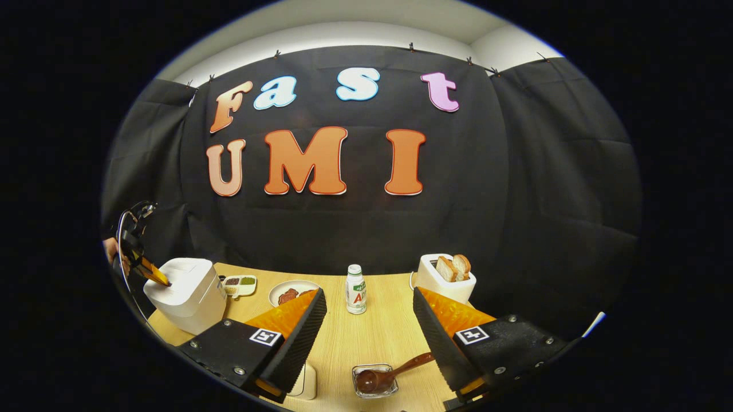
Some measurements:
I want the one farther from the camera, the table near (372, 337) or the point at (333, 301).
point at (333, 301)
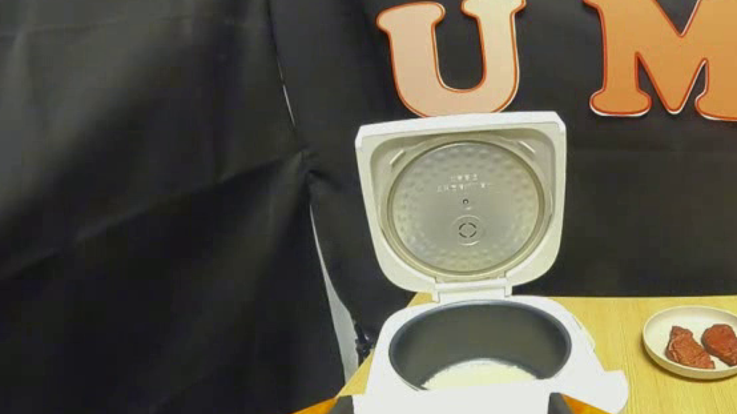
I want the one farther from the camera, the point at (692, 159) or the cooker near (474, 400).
point at (692, 159)
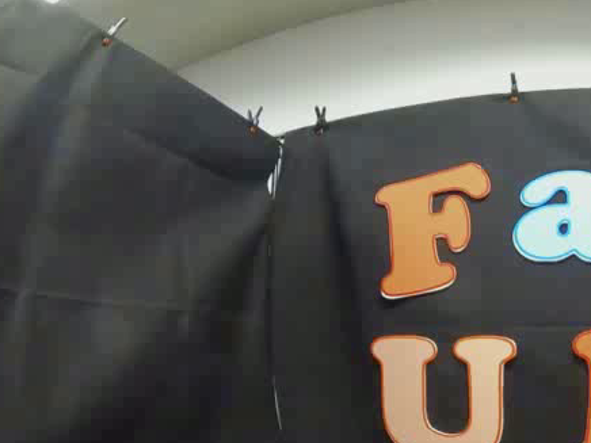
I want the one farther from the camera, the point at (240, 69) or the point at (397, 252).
point at (240, 69)
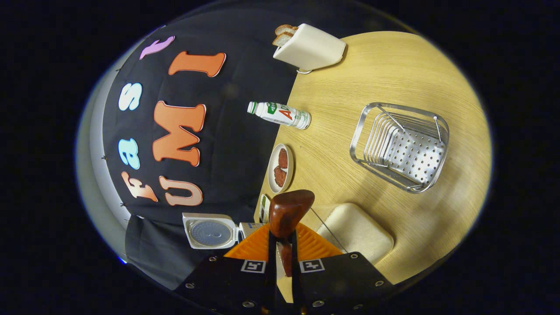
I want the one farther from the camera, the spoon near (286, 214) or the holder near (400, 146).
holder
